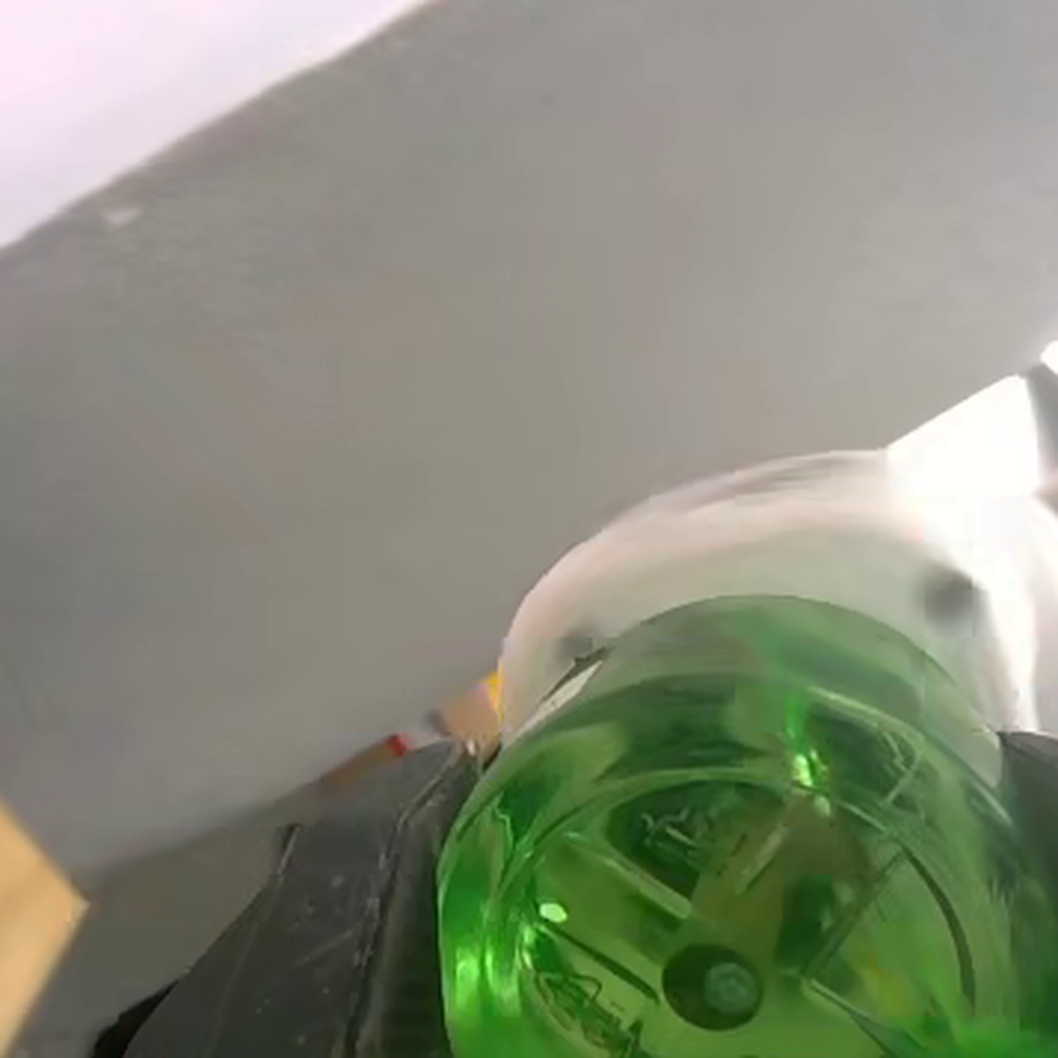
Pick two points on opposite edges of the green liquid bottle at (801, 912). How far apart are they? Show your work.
True span: about 4.2 cm
Edge pixels: (452, 1031), (1019, 838)
Span in the image = sqrt((1019 - 452)^2 + (1031 - 838)^2) = 599 px
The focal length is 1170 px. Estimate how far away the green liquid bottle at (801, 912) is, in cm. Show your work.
Depth = focal length * true span / span in the image = 1170 * 4.2 / 599 = 8.2 cm
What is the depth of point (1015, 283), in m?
0.773
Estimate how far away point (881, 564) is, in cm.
12.4
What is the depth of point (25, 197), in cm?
59.7
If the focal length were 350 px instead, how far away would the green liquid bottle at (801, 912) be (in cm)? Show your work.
Depth = focal length * true span / span in the image = 350 * 4.2 / 599 = 2.5 cm
